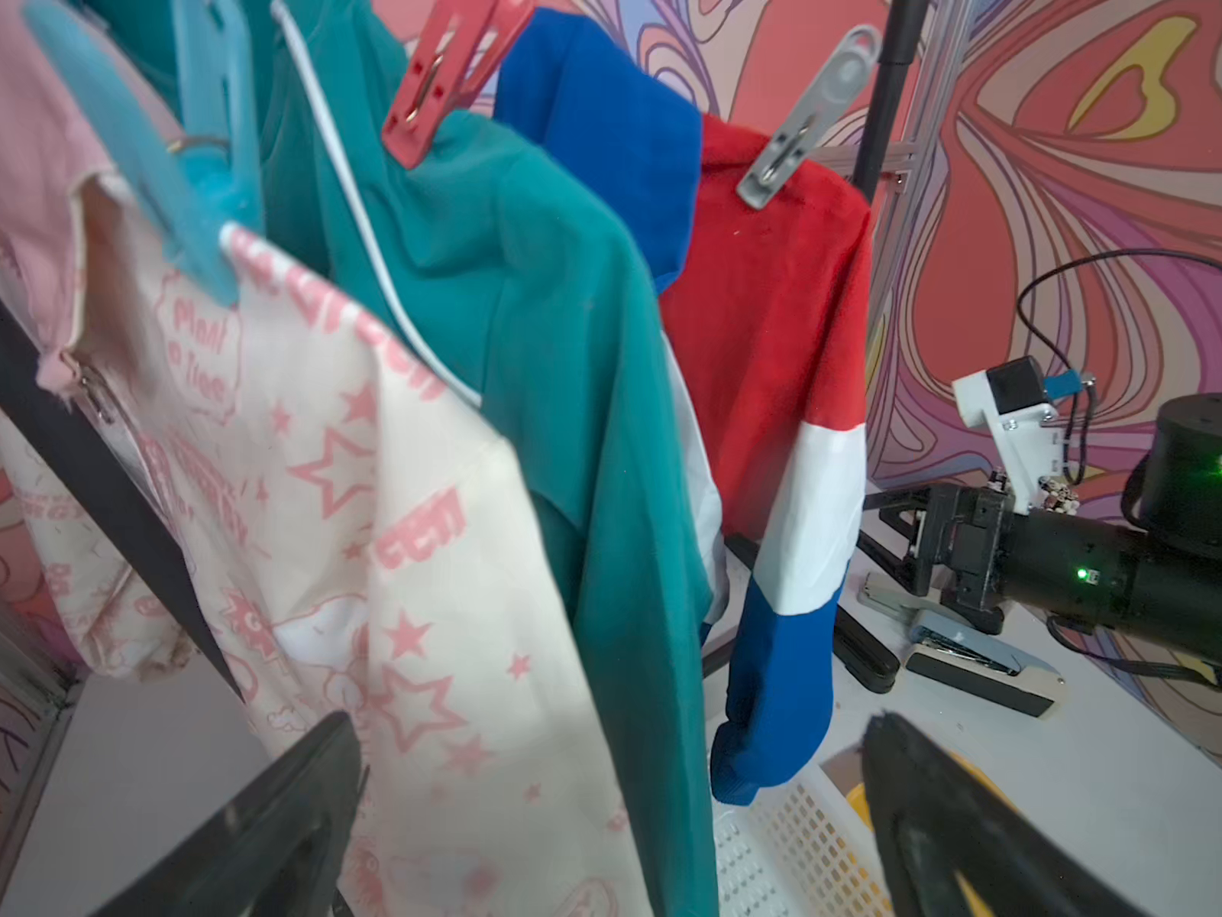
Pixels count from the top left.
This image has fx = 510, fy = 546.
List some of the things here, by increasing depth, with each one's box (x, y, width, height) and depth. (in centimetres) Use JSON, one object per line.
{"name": "blue plastic clothespin", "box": [23, 0, 241, 306], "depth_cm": 10.6}
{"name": "red plastic clothespin", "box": [382, 0, 153, 169], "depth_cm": 13.1}
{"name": "gray plastic clothespin", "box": [737, 25, 144, 185], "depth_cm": 15.2}
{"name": "red white blue jacket", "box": [660, 115, 211, 689], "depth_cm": 18.1}
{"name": "white plastic basket", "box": [714, 765, 179, 152], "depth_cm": 42.7}

